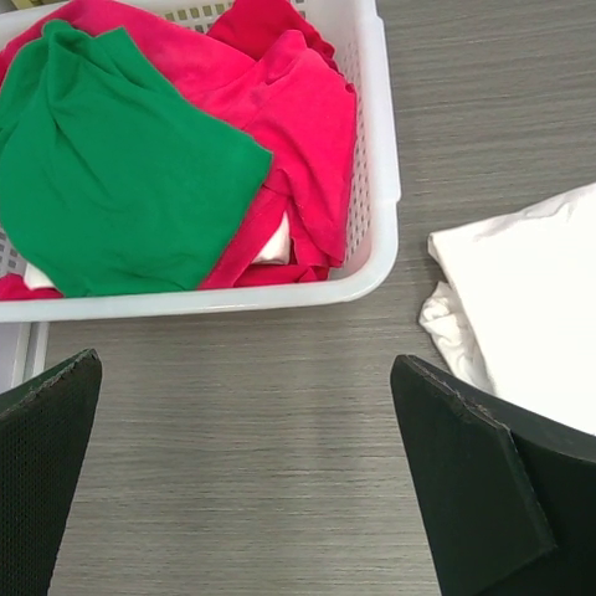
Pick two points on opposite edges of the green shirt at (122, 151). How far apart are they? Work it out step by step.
Physical size ≈ 17.0 cm
Opposite edges: (29, 261), (175, 90)
Apparent size = sqrt((175 - 29)^2 + (261 - 90)^2) = 225 px
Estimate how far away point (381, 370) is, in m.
0.363
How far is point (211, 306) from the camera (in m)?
0.286
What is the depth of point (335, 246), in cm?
34.2
